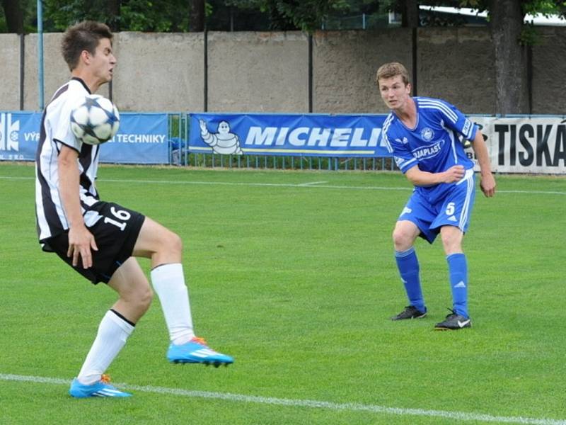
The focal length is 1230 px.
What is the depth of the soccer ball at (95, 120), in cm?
609.0
